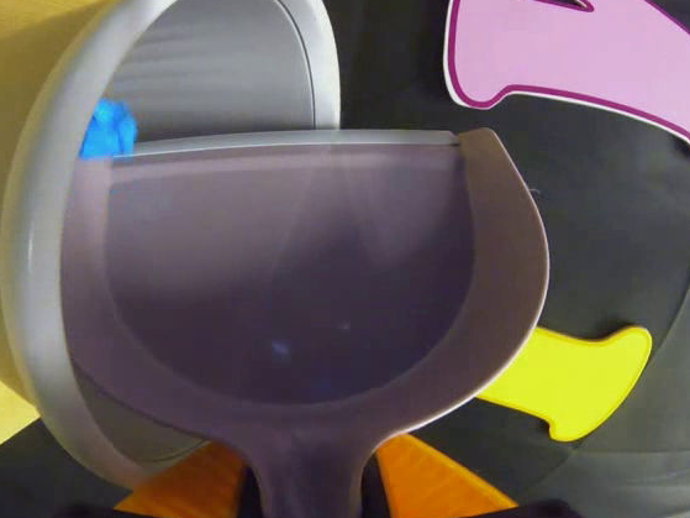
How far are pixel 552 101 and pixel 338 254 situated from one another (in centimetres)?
34.9

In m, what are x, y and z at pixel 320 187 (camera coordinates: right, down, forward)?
(-0.011, -0.036, 0.172)

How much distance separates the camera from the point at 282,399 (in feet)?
0.465

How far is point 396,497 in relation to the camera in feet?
0.279

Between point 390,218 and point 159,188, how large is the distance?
10.5 centimetres

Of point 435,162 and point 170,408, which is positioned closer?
point 170,408

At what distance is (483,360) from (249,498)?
0.312 feet

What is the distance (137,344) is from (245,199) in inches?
3.28

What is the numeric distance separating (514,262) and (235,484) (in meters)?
0.137

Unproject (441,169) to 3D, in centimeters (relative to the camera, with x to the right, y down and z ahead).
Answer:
(4.6, -4.7, 18.0)

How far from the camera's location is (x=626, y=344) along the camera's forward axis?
1.264 feet

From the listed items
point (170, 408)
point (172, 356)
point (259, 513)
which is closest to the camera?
point (259, 513)

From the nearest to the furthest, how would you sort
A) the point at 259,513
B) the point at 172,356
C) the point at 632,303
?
1. the point at 259,513
2. the point at 172,356
3. the point at 632,303

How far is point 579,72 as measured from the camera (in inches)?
12.93

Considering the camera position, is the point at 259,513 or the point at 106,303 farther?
the point at 106,303

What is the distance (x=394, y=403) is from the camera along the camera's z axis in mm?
134

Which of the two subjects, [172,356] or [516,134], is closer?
[172,356]

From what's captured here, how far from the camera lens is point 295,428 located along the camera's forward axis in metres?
0.122

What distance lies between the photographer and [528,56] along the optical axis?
13.61 inches

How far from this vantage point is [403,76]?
1.353ft

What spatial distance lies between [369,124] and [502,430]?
1.622 feet

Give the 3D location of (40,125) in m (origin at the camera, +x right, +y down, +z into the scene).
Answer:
(-0.062, -0.031, 0.059)

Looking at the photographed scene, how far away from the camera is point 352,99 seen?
0.443 metres
